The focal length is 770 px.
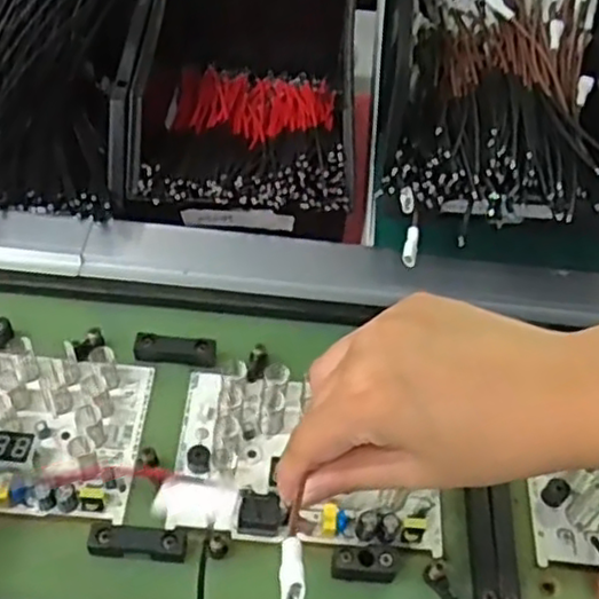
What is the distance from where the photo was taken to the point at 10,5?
60.9 cm

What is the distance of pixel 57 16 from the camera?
61.0 cm

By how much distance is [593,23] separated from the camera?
0.541 meters

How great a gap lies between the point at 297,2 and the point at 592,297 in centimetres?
35.4

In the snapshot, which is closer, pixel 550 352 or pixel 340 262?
pixel 550 352

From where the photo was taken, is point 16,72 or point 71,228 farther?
point 16,72

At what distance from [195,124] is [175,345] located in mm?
245

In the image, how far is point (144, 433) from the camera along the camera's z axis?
413mm

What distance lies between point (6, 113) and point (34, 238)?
159 millimetres

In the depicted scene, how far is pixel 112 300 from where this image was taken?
0.459 metres

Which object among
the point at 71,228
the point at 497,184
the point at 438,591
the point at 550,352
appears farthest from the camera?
the point at 71,228

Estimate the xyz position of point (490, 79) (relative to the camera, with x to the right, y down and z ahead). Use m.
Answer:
(0.123, -0.141, 0.492)

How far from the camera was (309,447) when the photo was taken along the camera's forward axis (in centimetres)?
29.3

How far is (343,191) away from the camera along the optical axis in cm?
51.6

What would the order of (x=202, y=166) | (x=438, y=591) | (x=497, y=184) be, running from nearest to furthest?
(x=438, y=591), (x=497, y=184), (x=202, y=166)

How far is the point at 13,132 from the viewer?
57.8 centimetres

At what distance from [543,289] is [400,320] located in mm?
226

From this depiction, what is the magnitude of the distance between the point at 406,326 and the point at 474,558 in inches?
6.00

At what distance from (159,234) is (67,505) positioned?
185 millimetres

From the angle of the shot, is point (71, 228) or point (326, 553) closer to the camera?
point (326, 553)

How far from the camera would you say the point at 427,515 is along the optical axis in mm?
397

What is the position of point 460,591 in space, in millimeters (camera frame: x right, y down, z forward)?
(78, 140, 372)

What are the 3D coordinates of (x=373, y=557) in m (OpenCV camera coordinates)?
(0.035, 0.122, 0.366)
